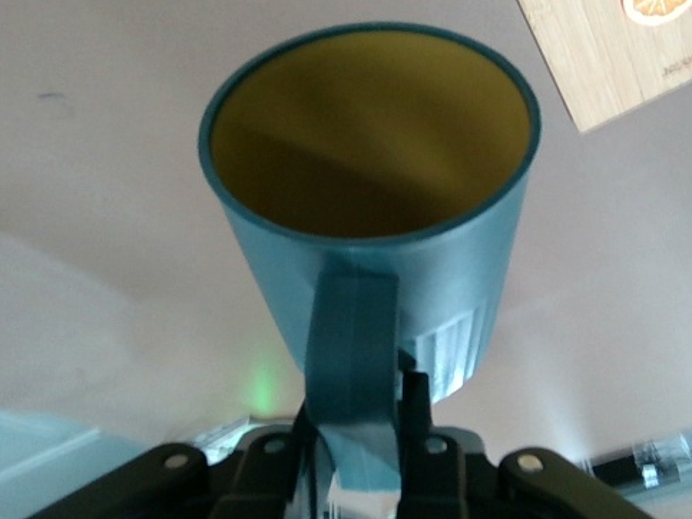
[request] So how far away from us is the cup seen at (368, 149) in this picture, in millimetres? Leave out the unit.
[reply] 169
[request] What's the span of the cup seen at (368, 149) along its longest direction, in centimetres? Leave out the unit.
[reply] 10.6
